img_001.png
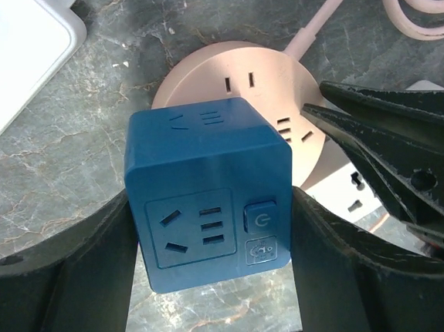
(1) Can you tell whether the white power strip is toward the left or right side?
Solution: left
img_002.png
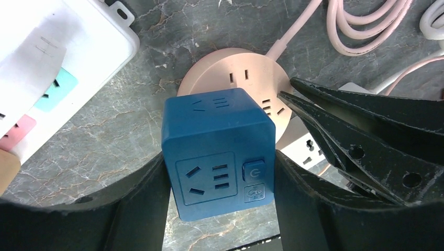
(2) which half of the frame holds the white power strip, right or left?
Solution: left
